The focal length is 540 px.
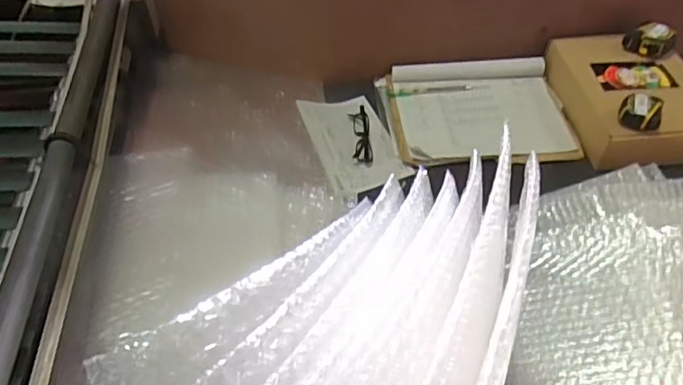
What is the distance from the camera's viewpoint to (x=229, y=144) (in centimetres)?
81.0

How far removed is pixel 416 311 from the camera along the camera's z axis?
0.28 m

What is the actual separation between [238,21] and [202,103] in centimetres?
16.8

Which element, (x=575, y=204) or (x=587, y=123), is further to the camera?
(x=587, y=123)

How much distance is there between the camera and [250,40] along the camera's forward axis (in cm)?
93.7

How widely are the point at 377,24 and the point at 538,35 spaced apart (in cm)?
30.3

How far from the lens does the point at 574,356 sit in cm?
59.8

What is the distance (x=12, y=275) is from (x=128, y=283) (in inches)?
4.89

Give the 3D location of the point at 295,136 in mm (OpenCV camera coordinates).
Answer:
(-76, -91, 886)

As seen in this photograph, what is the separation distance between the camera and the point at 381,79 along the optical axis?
100.7cm

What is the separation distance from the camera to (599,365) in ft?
1.91

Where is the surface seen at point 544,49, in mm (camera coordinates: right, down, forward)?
(385, -270, 1018)

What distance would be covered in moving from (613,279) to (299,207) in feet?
1.29

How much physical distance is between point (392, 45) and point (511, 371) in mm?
641

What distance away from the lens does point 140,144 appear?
0.75 metres

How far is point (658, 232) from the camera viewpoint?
65.3 centimetres

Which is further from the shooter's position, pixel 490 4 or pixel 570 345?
pixel 490 4

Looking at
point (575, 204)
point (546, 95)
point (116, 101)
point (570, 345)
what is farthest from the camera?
point (546, 95)

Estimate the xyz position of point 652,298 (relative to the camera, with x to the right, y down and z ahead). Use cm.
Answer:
(34.9, 11.9, 60.4)

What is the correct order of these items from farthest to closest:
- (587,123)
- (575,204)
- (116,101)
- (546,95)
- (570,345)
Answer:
(546,95)
(587,123)
(575,204)
(116,101)
(570,345)

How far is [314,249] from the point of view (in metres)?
0.32

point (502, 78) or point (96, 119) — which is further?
point (502, 78)

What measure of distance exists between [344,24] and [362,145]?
0.831ft
